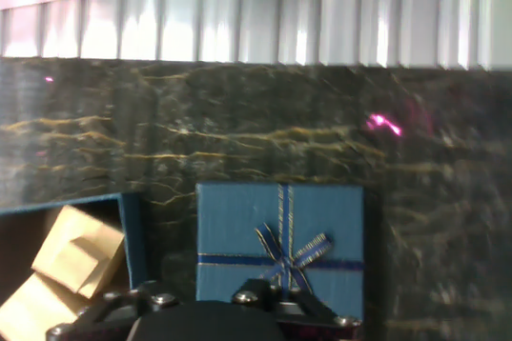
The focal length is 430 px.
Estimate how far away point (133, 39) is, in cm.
43.3
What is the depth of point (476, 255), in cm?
41.1
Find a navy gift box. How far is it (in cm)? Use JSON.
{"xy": [280, 233], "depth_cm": 38.6}
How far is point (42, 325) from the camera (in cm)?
36.3
